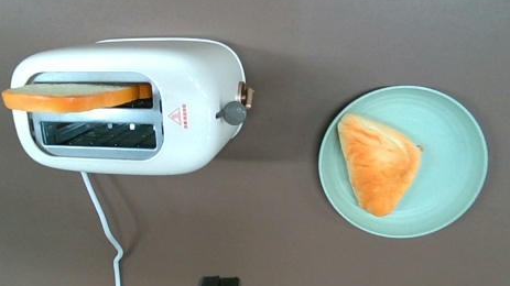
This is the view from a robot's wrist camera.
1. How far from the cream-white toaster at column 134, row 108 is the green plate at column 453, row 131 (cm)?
About 37.3 cm.
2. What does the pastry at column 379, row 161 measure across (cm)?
It measures about 10.4 cm.
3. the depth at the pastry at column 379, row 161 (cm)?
The pastry at column 379, row 161 sits about 49.9 cm away.
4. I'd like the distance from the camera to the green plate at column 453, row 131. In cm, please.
Approximately 51.3 cm.
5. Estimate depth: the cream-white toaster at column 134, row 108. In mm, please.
It's about 422 mm away.
